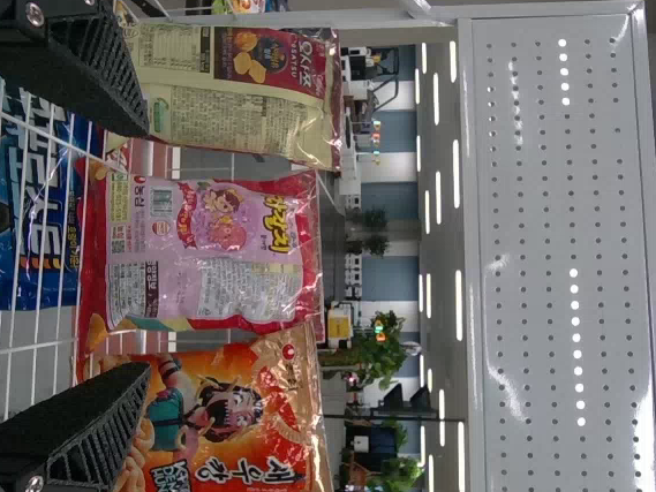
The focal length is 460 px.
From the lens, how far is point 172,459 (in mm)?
401

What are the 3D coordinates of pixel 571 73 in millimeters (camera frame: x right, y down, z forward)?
(250, -178, 463)

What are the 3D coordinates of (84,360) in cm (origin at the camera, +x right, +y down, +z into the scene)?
(-21.3, 10.0, 39.5)

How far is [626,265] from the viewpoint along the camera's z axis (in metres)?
0.442

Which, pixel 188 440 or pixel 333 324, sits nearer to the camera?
pixel 188 440

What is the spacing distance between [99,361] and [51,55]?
376mm

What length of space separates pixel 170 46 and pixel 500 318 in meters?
0.411

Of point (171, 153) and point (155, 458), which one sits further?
point (171, 153)

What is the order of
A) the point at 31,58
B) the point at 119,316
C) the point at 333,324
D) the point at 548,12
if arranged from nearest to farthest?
the point at 31,58
the point at 119,316
the point at 548,12
the point at 333,324

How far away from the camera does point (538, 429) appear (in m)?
0.435

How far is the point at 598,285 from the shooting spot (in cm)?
44.2

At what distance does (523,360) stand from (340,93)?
33.5 centimetres

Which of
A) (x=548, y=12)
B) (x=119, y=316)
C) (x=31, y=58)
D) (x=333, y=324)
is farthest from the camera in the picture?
(x=333, y=324)

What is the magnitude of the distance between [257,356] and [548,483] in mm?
304

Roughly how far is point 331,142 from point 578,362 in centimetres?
33.3

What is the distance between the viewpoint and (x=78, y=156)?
1.396 feet

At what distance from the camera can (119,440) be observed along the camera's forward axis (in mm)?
127

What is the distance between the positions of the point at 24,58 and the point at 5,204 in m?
0.353

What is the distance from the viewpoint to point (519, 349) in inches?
17.48

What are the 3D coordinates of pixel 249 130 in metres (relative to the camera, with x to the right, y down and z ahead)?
(-0.077, -0.113, 0.446)

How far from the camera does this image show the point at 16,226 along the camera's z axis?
1.308 feet

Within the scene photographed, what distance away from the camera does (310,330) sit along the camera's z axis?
45.9 cm
